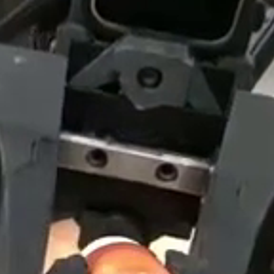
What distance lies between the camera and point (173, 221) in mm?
184

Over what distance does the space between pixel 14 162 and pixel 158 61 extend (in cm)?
6.0

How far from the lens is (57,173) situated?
178mm

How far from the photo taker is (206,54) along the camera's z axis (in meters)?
0.193

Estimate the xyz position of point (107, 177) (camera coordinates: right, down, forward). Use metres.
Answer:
(-0.009, 0.012, 0.179)

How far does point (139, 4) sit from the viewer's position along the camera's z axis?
0.187 meters

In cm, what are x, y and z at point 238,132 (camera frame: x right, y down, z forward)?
(2.5, -0.1, 16.2)

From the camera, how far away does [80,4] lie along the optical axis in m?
0.190

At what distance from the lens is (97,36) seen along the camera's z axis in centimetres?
19.3

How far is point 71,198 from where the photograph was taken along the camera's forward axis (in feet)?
0.594

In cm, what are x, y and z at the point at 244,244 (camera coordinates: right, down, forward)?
(2.5, 2.6, 15.1)

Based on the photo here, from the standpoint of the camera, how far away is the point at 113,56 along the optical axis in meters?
0.184

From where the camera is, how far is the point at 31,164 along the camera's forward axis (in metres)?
0.146

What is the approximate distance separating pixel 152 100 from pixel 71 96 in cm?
2.4
